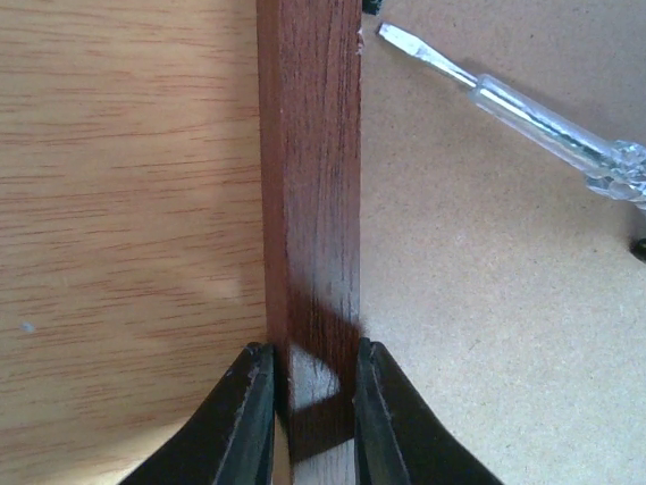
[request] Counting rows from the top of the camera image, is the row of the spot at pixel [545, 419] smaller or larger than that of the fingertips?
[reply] larger
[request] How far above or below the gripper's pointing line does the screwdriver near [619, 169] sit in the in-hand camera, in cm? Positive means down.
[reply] -3.4
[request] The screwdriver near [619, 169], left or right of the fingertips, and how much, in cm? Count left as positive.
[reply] -7.4
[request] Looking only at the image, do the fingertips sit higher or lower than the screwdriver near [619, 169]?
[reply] lower
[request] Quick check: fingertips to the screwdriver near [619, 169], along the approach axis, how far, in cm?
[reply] 3.1
